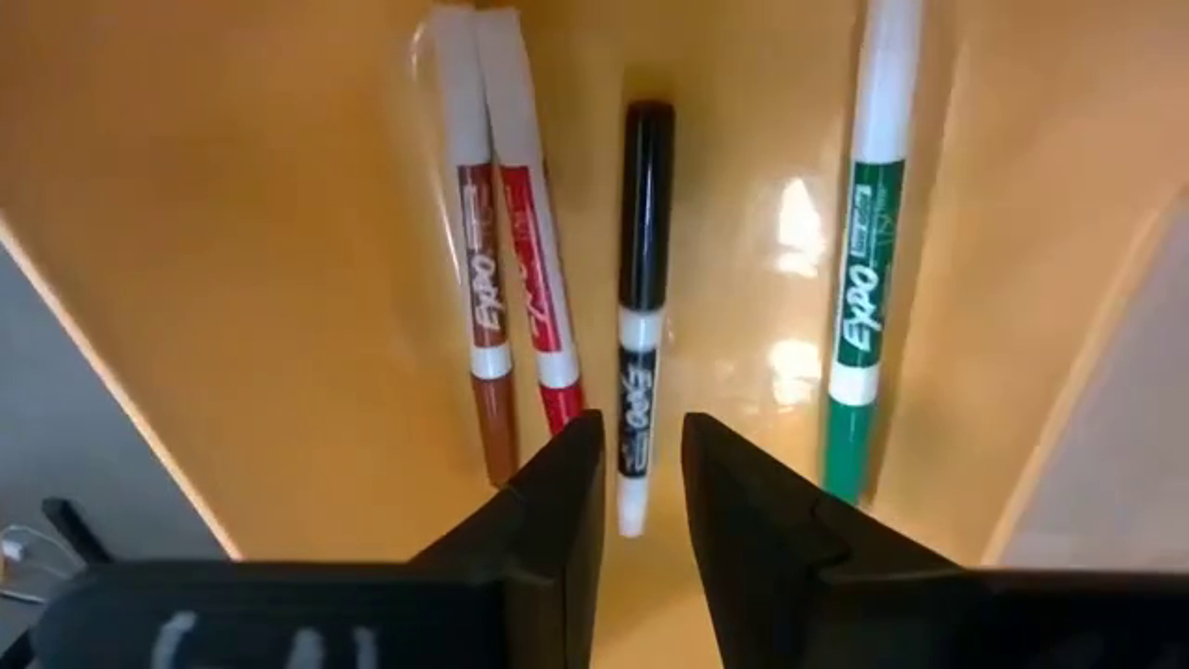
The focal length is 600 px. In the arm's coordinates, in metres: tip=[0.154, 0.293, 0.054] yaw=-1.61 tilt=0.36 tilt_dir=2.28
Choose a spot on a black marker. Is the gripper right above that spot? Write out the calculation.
Black marker: at (651, 114)
Where the gripper would land: (693, 306)
Error right in the image ≈ -0.012 m
Error up in the image ≈ 0.048 m
Image right, in the arm's axes = (cos(yaw), sin(yaw)) = (cos(-1.61), sin(-1.61)) = (-0.039, -0.999)
Image up, in the arm's axes = (-sin(yaw), cos(yaw)) = (0.999, -0.039)
Move = error right × image right + error up × image up = -0.012 × (-0.039, -0.999) + 0.048 × (0.999, -0.039) = (0.048, 0.010) m
Target = tip + move = (0.154, 0.293) + (0.048, 0.010) = (0.202, 0.303) m
Distance to move = √(0.048² + 0.010²) = 0.049 m
Lined up (within 0.02 m)? 0.049 ≥ 0.02, so no
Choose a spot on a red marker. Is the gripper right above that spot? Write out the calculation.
Red marker: at (493, 52)
Where the gripper would land: (693, 306)
Error right in the image ≈ -0.043 m
Error up in the image ≈ 0.058 m
Image right, in the arm's axes = (cos(yaw), sin(yaw)) = (cos(-1.61), sin(-1.61)) = (-0.039, -0.999)
Image up, in the arm's axes = (-sin(yaw), cos(yaw)) = (0.999, -0.039)
Move = error right × image right + error up × image up = -0.043 × (-0.039, -0.999) + 0.058 × (0.999, -0.039) = (0.060, 0.041) m
Target = tip + move = (0.154, 0.293) + (0.060, 0.041) = (0.214, 0.334) m
Distance to move = √(0.060² + 0.041²) = 0.073 m
Lined up (within 0.02 m)? 0.073 ≥ 0.02, so no
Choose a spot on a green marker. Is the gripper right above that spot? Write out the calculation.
Green marker: at (874, 123)
Where the gripper would land: (693, 306)
Error right in the image ≈ 0.031 m
Error up in the image ≈ 0.048 m
Image right, in the arm's axes = (cos(yaw), sin(yaw)) = (cos(-1.61), sin(-1.61)) = (-0.039, -0.999)
Image up, in the arm's axes = (-sin(yaw), cos(yaw)) = (0.999, -0.039)
Move = error right × image right + error up × image up = 0.031 × (-0.039, -0.999) + 0.048 × (0.999, -0.039) = (0.047, -0.033) m
Target = tip + move = (0.154, 0.293) + (0.047, -0.033) = (0.201, 0.260) m
Distance to move = √(0.047² + (-0.033)²) = 0.057 m
Lined up (within 0.02 m)? 0.057 ≥ 0.02, so no
